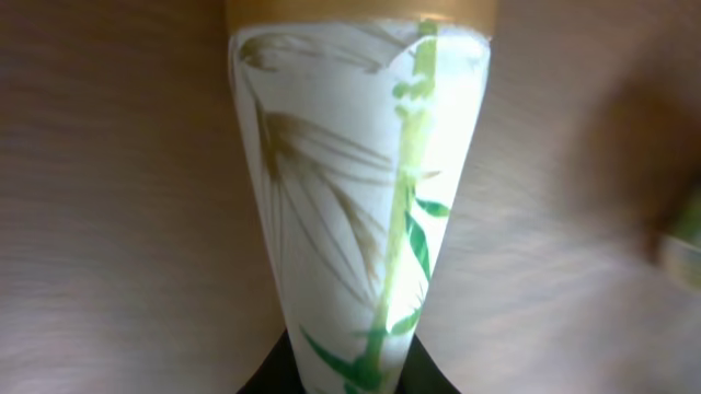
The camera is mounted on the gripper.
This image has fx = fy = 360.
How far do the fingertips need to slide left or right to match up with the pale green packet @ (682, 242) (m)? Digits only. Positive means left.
-0.158
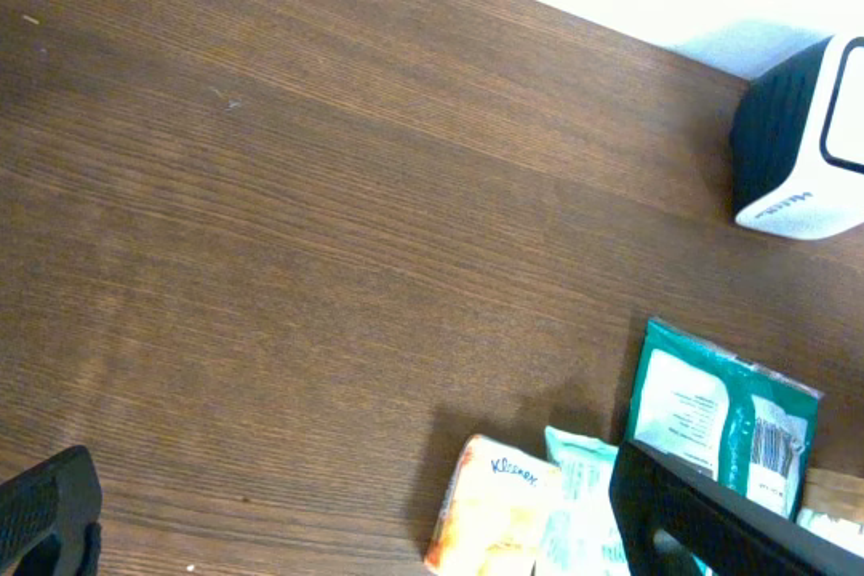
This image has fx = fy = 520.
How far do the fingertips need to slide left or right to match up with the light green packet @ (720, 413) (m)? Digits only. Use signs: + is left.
-0.241
